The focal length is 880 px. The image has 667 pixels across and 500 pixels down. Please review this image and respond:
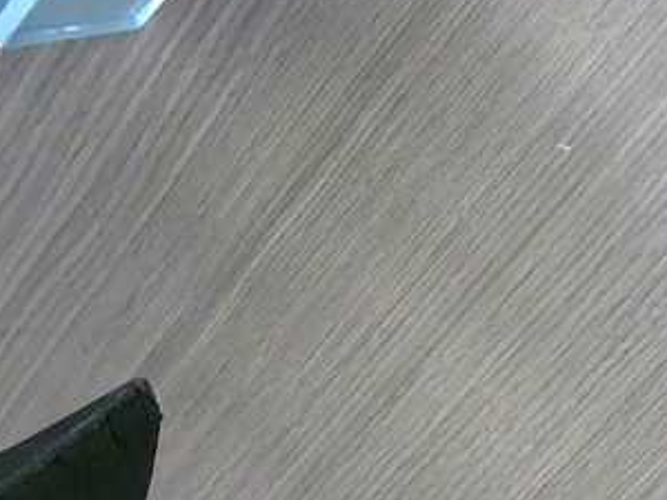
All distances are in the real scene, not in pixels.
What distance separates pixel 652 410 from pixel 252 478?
137 mm

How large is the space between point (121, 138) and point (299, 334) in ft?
0.267

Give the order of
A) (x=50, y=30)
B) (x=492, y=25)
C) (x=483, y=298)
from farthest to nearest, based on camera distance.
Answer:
(x=483, y=298), (x=492, y=25), (x=50, y=30)

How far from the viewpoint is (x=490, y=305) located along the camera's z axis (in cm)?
27.4

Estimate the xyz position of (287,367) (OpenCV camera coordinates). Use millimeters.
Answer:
(-14, 39, 289)

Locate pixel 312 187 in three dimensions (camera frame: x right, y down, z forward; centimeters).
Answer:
(-0.6, -1.9, 27.3)

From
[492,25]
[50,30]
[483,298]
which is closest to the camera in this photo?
[50,30]

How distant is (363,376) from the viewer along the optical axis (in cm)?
28.6

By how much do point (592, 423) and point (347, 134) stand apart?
0.123 meters

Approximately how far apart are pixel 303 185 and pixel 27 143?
0.281 feet

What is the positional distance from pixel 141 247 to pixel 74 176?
2.9 centimetres

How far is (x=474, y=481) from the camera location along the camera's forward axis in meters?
0.290

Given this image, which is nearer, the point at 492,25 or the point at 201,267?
the point at 492,25

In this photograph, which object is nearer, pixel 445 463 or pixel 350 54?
pixel 350 54

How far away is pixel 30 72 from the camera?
277mm

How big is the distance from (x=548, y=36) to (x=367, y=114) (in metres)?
0.058

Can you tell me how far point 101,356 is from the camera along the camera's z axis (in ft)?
0.977

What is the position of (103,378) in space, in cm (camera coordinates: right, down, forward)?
(-7.5, 4.3, 30.0)

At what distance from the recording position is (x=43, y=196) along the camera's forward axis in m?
0.287

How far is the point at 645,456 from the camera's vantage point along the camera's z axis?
0.915ft

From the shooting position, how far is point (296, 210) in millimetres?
276

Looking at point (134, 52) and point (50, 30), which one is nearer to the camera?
point (50, 30)

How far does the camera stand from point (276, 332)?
0.287 m
